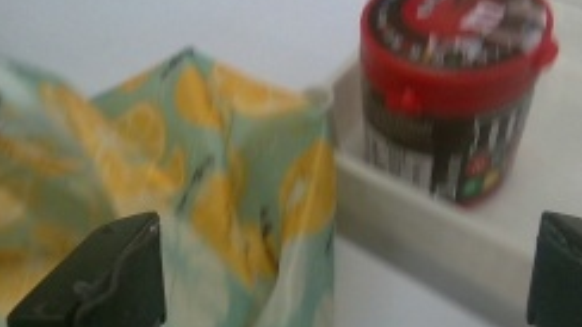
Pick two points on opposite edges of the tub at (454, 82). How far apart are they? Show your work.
True size: about 6.5 cm
Edges: (360, 40), (529, 108)
Size in pixels = sqrt((529 - 360)^2 + (108 - 40)^2) = 182 px
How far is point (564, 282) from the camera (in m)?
0.083
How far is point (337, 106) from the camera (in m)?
0.231
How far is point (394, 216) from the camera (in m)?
0.201
